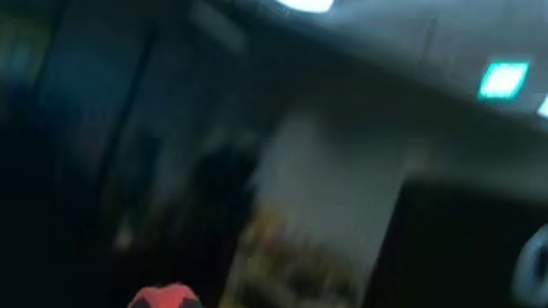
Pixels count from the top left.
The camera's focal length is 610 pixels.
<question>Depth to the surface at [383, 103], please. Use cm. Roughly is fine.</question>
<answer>71 cm</answer>
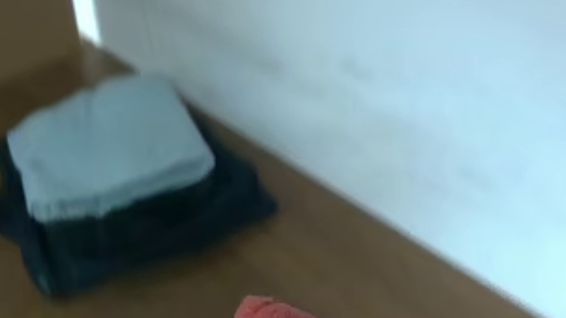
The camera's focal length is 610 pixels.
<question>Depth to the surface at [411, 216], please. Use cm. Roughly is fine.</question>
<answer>67 cm</answer>
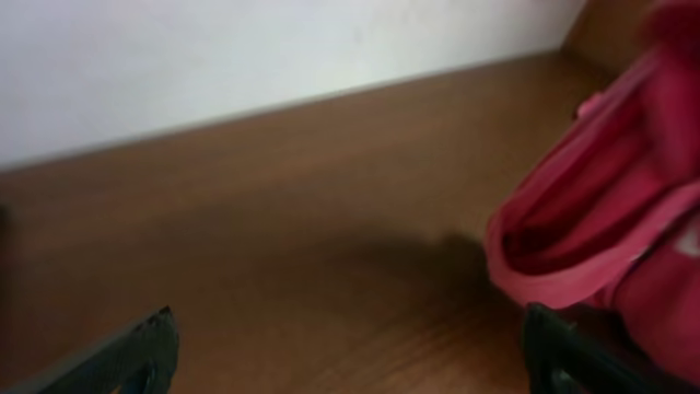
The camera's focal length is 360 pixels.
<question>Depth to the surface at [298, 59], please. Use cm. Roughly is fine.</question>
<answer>52 cm</answer>
